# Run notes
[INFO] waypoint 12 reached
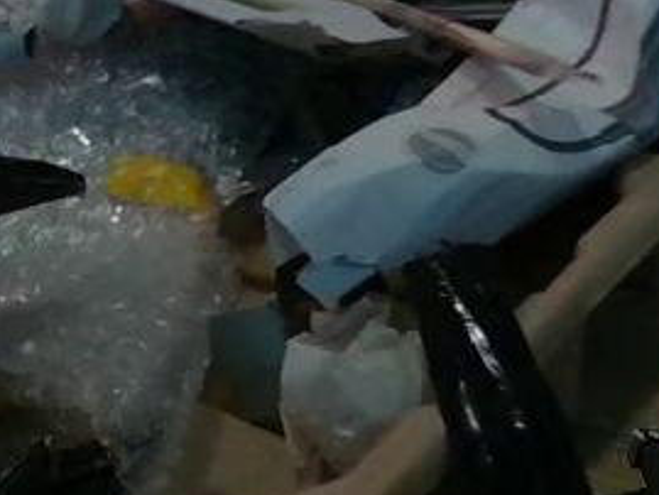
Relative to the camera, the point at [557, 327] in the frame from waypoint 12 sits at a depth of 21.5 cm.
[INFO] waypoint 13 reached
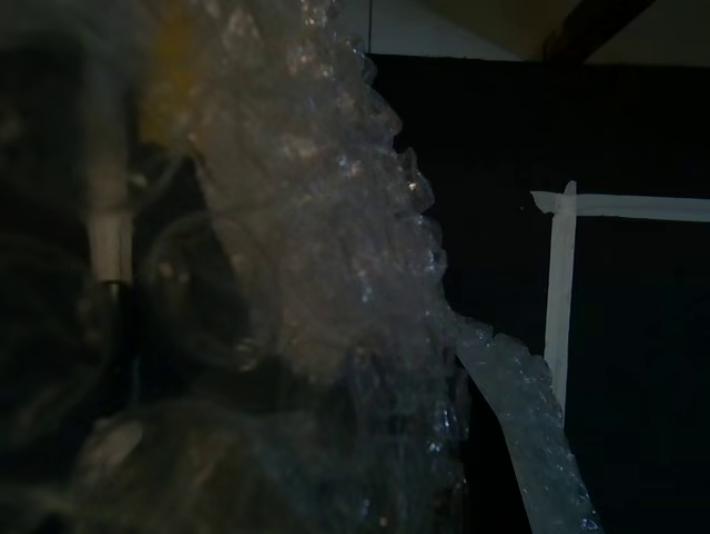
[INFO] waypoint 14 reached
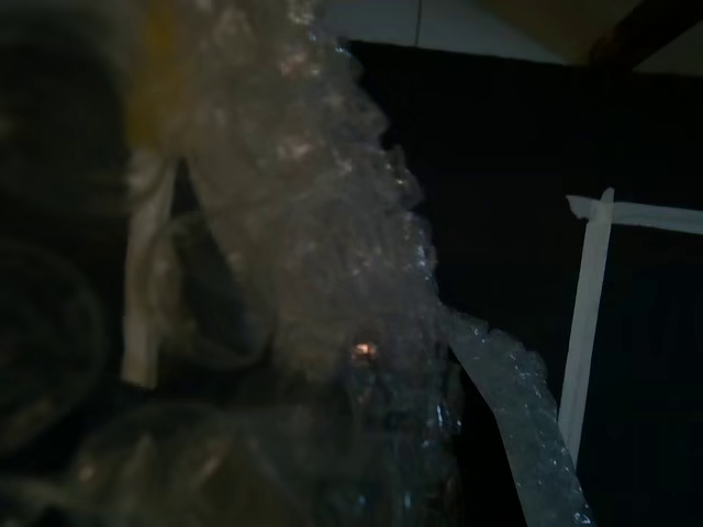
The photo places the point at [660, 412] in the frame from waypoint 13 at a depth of 62.4 cm.
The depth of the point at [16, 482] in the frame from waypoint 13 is 11.9 cm.
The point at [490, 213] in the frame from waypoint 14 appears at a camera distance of 58.8 cm.
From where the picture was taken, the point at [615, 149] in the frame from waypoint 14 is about 59.3 cm away.
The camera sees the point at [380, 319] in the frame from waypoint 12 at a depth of 21.8 cm.
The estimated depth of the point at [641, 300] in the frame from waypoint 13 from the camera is 62.7 cm.
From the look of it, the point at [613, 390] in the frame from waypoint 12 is 26.1 cm from the camera.
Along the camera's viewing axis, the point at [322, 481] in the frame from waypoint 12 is 20.6 cm out.
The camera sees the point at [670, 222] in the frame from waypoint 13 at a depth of 62.8 cm.
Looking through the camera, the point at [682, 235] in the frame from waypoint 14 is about 60.9 cm away.
